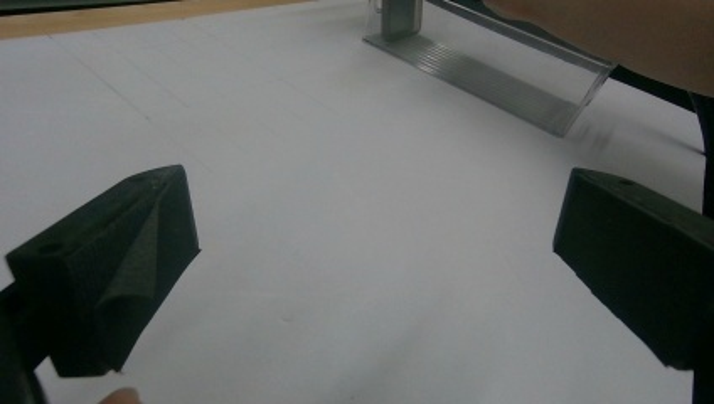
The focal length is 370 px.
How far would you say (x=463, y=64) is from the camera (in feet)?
1.36

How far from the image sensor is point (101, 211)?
2.49 inches

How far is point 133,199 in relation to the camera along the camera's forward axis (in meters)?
0.07

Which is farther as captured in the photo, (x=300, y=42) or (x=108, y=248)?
(x=300, y=42)

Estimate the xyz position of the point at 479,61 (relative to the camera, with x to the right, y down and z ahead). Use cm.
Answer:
(13.1, -14.9, 38.6)

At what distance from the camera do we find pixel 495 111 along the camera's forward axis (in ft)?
1.20

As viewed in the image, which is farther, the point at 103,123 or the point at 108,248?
the point at 103,123

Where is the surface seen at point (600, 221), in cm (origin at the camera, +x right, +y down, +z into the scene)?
(5.2, 0.4, 7.7)

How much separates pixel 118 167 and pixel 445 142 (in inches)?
9.30

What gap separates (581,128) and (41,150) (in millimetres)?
454

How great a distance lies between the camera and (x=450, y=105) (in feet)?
1.18

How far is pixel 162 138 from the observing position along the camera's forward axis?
0.782 ft

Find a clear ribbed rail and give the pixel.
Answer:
[484,71]

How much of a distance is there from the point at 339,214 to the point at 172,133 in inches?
5.01

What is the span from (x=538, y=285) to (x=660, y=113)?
0.40 m

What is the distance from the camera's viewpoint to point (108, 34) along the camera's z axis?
327mm

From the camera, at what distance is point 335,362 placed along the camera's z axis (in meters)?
0.16

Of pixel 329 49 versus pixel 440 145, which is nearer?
pixel 440 145
